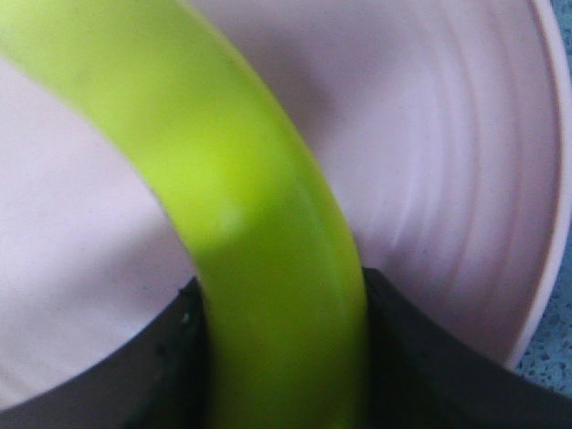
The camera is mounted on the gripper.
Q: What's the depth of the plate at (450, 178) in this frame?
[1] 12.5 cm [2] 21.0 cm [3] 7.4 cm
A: 1
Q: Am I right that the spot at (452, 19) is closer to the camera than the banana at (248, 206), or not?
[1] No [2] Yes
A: 1
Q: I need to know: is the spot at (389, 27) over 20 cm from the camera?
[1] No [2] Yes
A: 1
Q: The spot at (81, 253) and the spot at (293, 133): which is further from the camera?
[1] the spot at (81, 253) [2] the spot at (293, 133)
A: 1
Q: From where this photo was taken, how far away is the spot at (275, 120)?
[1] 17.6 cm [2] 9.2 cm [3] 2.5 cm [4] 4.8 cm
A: 2
